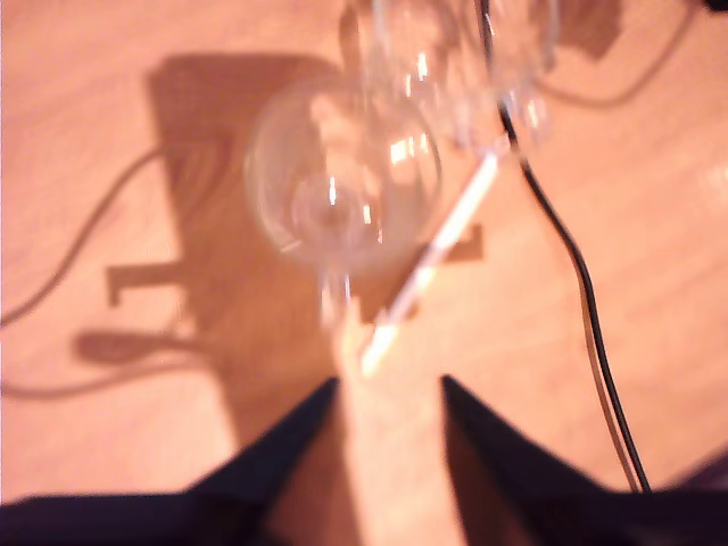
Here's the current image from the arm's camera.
Find the distance between the spot at [490, 369] and the camera.
(A) 28.6 centimeters
(B) 53.8 centimeters
(C) 101.2 centimeters
(A) 28.6 centimeters
farther from camera: the spot at [604, 522] than the spot at [44, 439]?
(A) Yes
(B) No
(B) No
what's the real distance the spot at [142, 149] to the spot at [91, 259]
(A) 3.4 centimeters
(B) 10.6 centimeters
(C) 2.0 centimeters
(D) 6.0 centimeters
(D) 6.0 centimeters
If you measured straight from the spot at [44, 439] to the spot at [604, 522] with a ruler, what would you get?
(A) 16.8 centimeters
(B) 27.5 centimeters
(B) 27.5 centimeters
